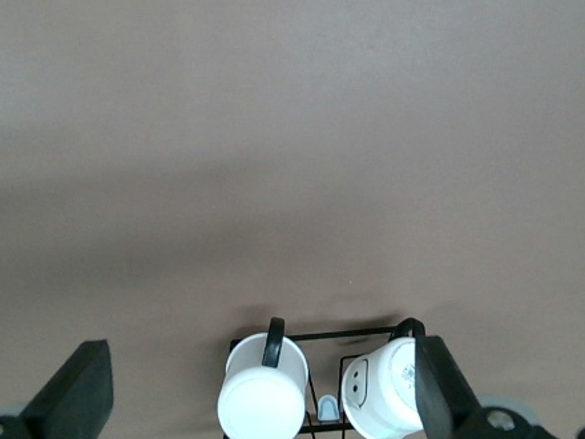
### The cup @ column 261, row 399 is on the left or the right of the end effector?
Left

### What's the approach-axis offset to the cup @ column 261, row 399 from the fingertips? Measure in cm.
30.8 centimetres

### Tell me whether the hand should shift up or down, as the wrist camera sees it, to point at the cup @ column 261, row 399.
Down

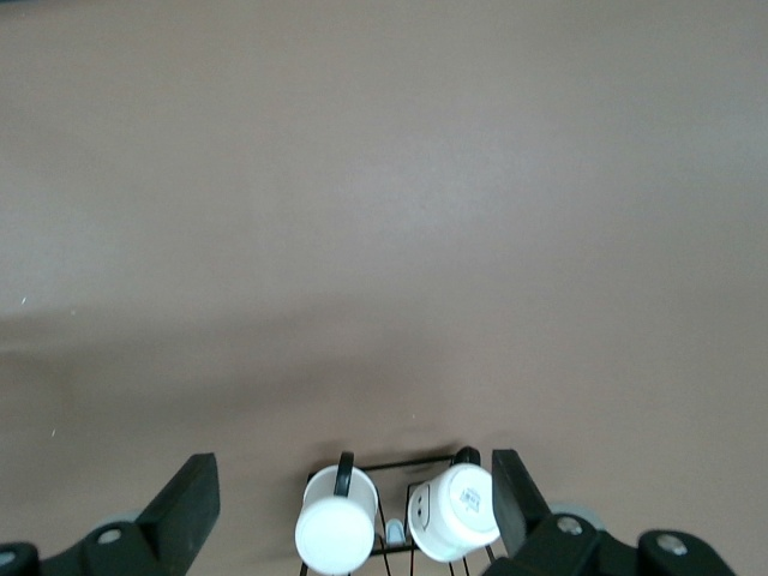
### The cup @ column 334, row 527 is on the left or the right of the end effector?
Left

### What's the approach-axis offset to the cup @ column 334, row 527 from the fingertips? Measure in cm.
30.6 centimetres

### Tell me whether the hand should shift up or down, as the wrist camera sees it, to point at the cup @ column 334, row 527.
Down

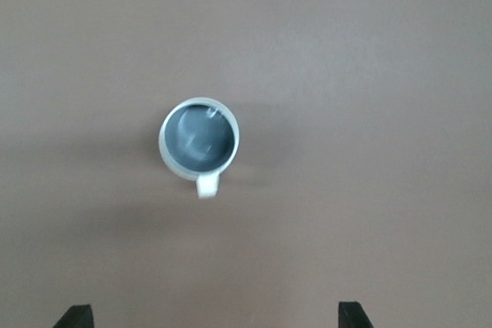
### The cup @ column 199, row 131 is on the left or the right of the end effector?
Left

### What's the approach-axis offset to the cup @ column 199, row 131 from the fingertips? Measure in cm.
35.0 centimetres

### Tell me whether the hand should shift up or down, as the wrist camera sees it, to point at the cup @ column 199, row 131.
Up

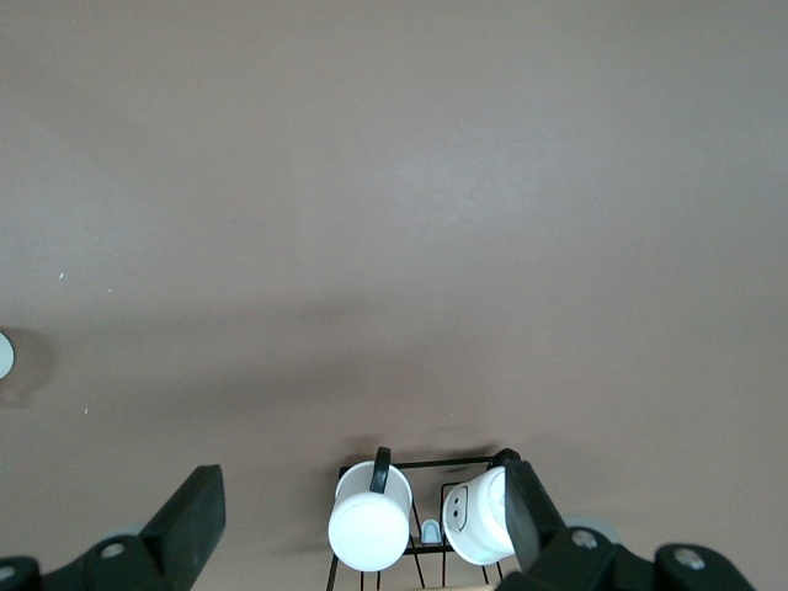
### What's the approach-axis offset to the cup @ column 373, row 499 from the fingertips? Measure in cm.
31.4 centimetres

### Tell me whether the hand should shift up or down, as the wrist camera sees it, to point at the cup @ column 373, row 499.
Down

